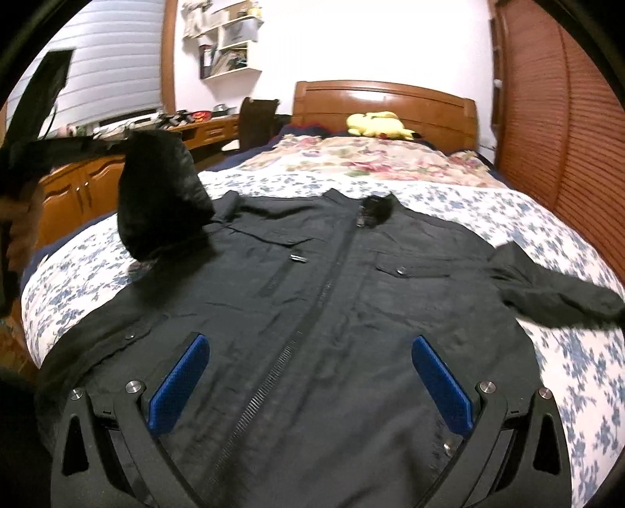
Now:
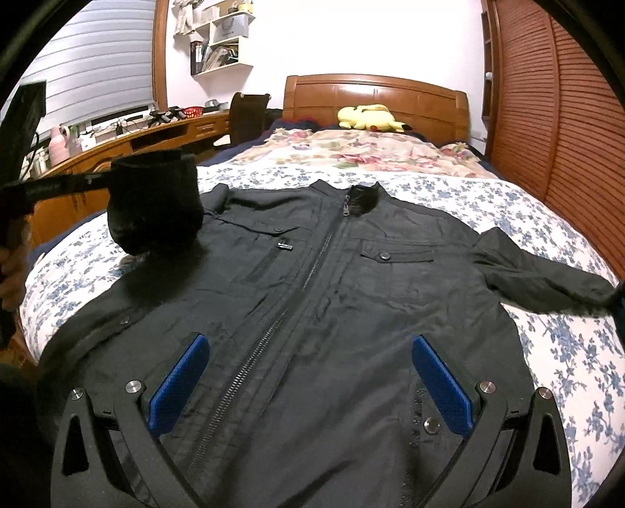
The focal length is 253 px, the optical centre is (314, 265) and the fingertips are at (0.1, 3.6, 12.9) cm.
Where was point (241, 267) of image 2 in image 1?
[254, 280]
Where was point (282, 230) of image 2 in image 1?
[295, 241]
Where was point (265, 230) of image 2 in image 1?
[278, 241]
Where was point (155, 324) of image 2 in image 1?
[162, 339]
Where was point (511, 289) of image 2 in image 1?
[526, 304]
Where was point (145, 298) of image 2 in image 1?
[152, 310]
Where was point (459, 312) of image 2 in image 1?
[477, 330]
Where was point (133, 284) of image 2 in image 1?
[139, 294]
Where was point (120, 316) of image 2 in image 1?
[126, 329]
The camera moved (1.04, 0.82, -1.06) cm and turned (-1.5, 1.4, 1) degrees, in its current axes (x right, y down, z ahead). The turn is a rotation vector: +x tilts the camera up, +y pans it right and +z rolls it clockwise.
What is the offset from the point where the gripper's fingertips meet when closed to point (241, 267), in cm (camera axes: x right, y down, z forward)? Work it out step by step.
Same point in image 1: (254, 280)
Lens distortion: small
Without the rotation = (254, 280) rotated by (1.5, -1.4, -1) degrees = (248, 275)
Disparity in y = 275 - 267 = 8 px, too small to triangulate
Depth by eye: about 27.9 cm
Right of the camera: about -8.3 cm
Down from the camera: about 0.3 cm
From the fingertips = (right, down, depth) - fingertips = (-8.3, 0.3, 27.9) - (0.1, 3.6, 12.9) = (-8.4, -3.3, 15.0) cm
Between the fingers? no
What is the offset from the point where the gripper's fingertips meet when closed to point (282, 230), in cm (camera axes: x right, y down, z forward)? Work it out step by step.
Same point in image 1: (295, 241)
Lens distortion: small
Without the rotation = (295, 241) rotated by (1.5, -1.4, -1) degrees = (288, 235)
Disparity in x = 288 - 282 = 6 px, too small to triangulate
Depth by eye: about 35.3 cm
Right of the camera = (x - centre x) * depth / focal length = (282 - 314) * 35.3 / 253 = -4.5 cm
Down from the camera = (y - centre y) * depth / focal length = (230 - 265) * 35.3 / 253 = -4.9 cm
From the fingertips = (right, down, depth) - fingertips = (-4.5, -4.9, 35.3) - (0.1, 3.6, 12.9) = (-4.6, -8.5, 22.4) cm
Between the fingers? no
